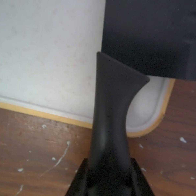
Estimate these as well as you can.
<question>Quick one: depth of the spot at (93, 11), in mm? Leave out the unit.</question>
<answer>79</answer>
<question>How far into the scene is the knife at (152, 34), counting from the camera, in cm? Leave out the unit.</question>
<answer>7.3</answer>
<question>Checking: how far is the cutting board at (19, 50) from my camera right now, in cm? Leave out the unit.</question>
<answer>8.2</answer>
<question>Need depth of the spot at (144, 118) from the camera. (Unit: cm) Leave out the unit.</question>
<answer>9.1</answer>
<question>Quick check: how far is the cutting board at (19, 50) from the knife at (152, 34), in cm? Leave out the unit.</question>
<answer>9.4</answer>
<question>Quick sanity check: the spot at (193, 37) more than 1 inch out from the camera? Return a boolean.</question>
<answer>true</answer>
